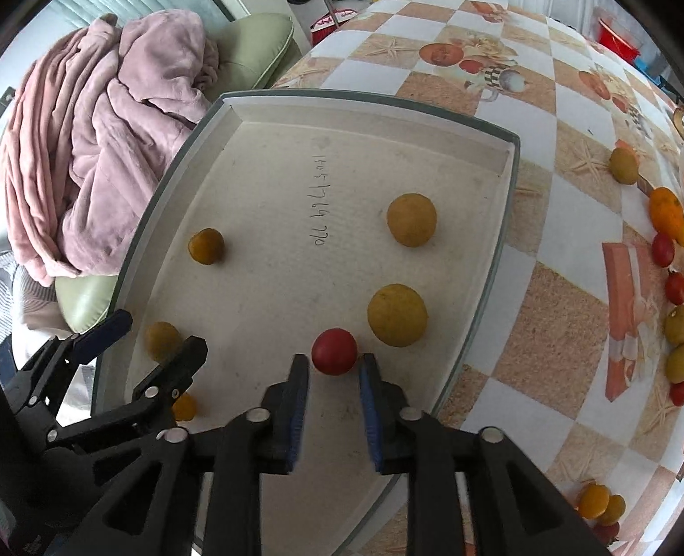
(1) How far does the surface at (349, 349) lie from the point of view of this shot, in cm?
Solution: Approximately 11.4 centimeters.
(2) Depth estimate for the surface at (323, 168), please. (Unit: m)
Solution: Approximately 0.159 meters.
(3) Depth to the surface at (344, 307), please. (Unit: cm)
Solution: Approximately 13.5 centimeters.
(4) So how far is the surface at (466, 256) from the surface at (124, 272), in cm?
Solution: Approximately 21.9 centimeters.
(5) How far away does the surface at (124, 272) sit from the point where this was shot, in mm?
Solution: Approximately 150 millimeters.
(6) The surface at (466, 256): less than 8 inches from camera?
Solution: Yes.
